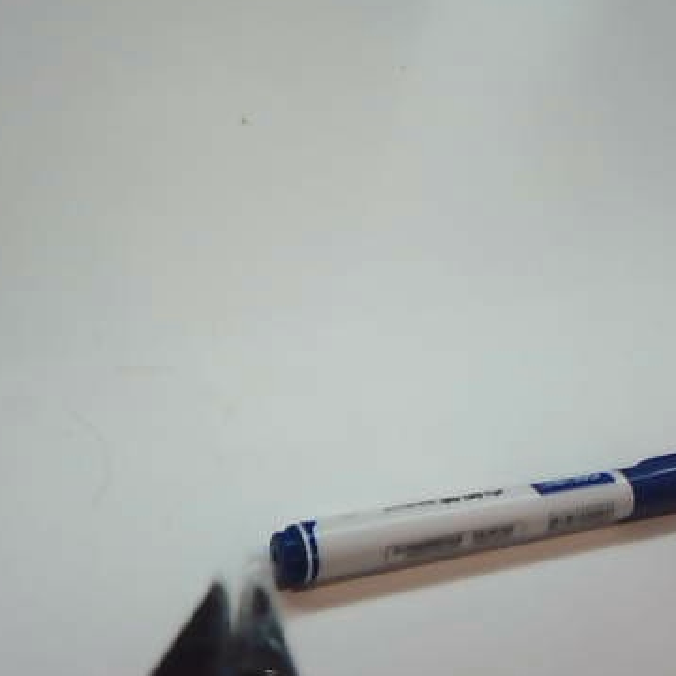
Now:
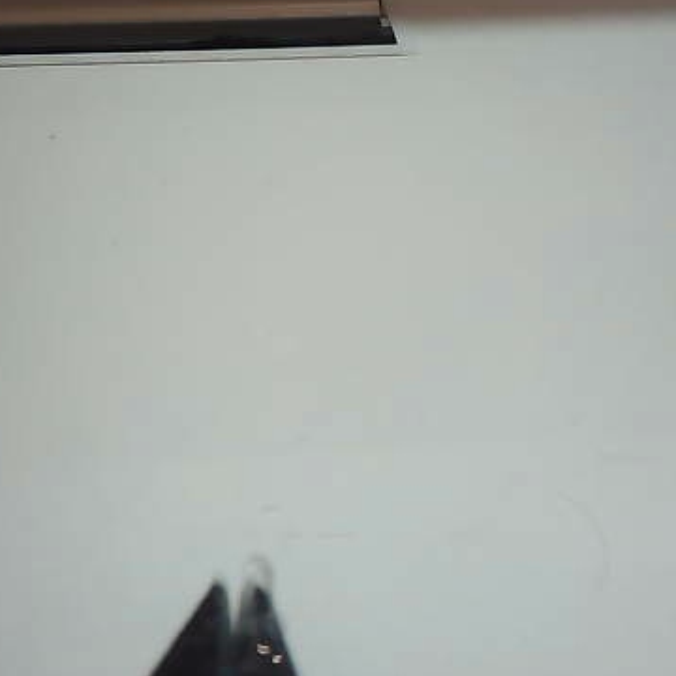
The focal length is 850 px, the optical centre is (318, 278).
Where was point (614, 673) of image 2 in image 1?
[97, 590]
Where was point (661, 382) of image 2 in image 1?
[190, 289]
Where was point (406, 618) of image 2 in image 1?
out of view
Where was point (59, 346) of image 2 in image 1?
out of view
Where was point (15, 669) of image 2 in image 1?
out of view
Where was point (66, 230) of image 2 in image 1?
out of view
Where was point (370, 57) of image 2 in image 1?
out of view
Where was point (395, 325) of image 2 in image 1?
out of view
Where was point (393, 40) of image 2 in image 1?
out of view
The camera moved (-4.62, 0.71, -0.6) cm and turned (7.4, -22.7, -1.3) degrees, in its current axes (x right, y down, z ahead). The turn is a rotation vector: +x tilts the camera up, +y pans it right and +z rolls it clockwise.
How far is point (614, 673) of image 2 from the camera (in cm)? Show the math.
Same point in image 1: (97, 590)
Lens distortion: small
With the camera's turn undone = (97, 590) rotated by (-7.4, 22.7, 1.3) degrees = (429, 711)
Parallax in x = 429 − 614 = -185 px
Pixels from centre = 429 − 318 = 111 px
Depth = (focal length × move right − pixels from centre × move ahead) / parallax = (850 × (-4.62) − 111 × (-0.6)) / (-185) = (-3927 − (-66.6)) / (-185) = -3860.4 / (-185) = 20.9 cm
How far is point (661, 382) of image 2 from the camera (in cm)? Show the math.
Same point in image 1: (190, 289)
Lens distortion: small
With the camera's turn undone = (190, 289) rotated by (-7.4, 22.7, 1.3) degrees = (531, 403)
Parallax in x = 531 − 661 = -130 px
Pixels from centre = 531 − 318 = 213 px
Depth = (focal length × move right − pixels from centre × move ahead) / parallax = (850 × (-4.62) − 213 × (-0.6)) / (-130) = (-3927 − (-127.8)) / (-130) = -3799.2 / (-130) = 29.2 cm
